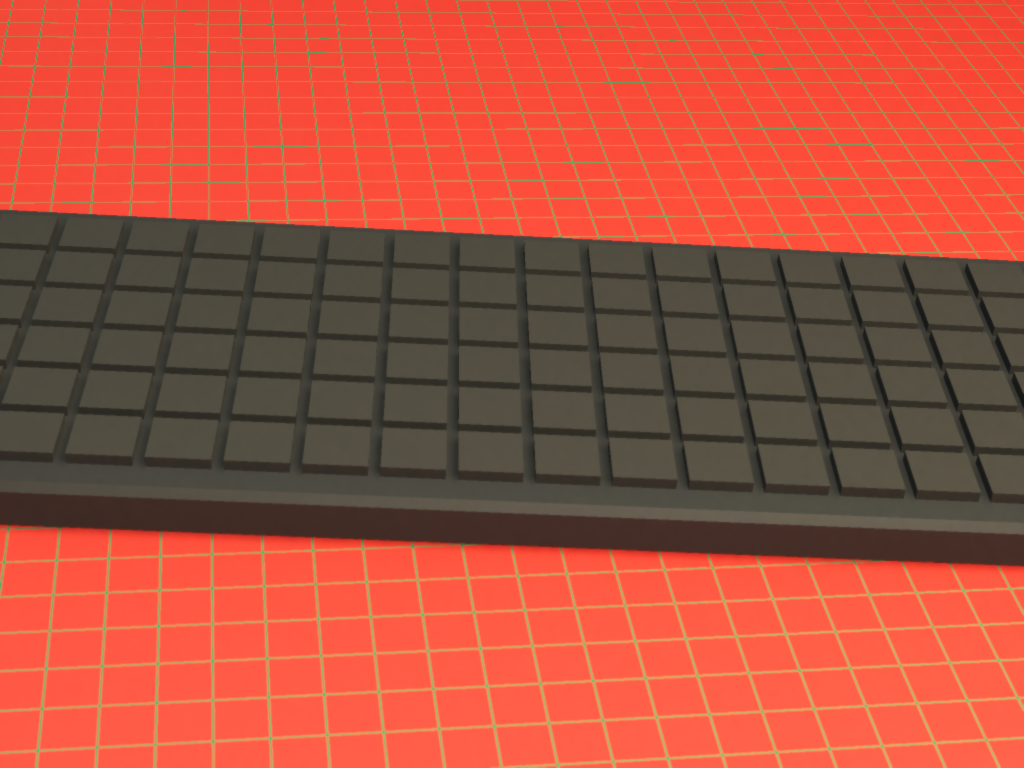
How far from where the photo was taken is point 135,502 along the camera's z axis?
0.429 meters

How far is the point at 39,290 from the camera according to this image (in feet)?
1.621

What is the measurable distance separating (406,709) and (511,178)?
0.803ft

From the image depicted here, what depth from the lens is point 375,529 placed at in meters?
0.435

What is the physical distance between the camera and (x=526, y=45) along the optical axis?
67.9 cm

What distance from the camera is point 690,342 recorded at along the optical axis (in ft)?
1.609

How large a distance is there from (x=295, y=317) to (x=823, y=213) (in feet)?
0.640

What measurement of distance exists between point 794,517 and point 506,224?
17.1 cm

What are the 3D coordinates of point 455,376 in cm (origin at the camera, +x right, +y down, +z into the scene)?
(-1.5, -0.2, 47.5)

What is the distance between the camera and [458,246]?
0.529 m

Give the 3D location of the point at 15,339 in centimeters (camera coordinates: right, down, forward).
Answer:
(-13.1, -1.2, 47.2)

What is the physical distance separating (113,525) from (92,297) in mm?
82

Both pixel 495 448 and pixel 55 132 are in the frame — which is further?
pixel 55 132

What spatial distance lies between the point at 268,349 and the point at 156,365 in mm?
29

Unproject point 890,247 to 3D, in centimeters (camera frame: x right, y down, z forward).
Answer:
(12.1, -4.4, 57.4)

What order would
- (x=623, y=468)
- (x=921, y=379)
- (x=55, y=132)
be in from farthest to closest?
(x=55, y=132) > (x=921, y=379) > (x=623, y=468)

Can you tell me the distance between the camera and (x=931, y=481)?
44.7 centimetres

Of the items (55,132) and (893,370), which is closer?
(893,370)

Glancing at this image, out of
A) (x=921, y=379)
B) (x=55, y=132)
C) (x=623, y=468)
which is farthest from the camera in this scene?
(x=55, y=132)

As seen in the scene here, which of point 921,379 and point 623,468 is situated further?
point 921,379

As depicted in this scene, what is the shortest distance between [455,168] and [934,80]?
0.202 m

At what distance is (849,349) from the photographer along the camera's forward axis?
19.42 inches

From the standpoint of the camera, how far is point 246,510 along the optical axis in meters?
0.431
